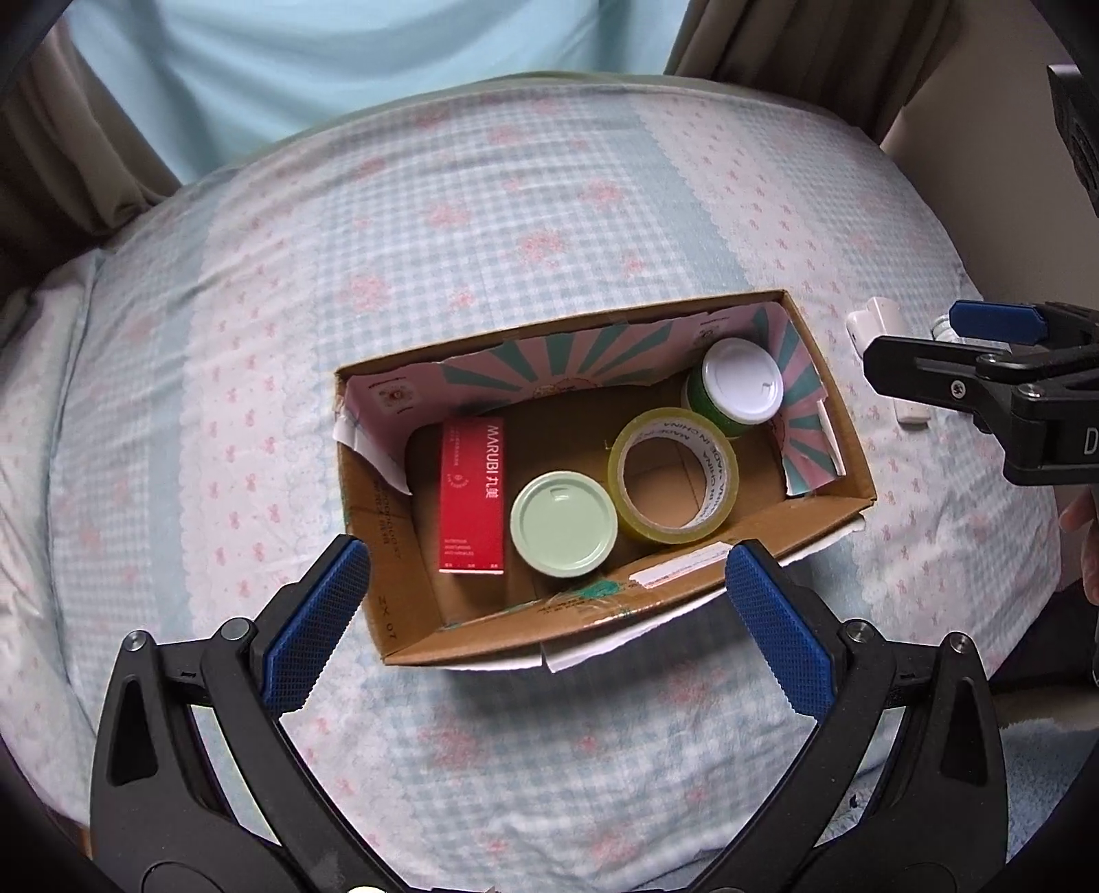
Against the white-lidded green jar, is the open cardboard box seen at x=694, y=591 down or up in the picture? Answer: down
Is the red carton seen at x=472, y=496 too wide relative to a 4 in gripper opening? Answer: no
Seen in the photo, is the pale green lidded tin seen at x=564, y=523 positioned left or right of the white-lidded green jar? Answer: left
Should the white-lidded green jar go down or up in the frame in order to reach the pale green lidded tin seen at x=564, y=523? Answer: down
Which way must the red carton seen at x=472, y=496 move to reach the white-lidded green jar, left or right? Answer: right
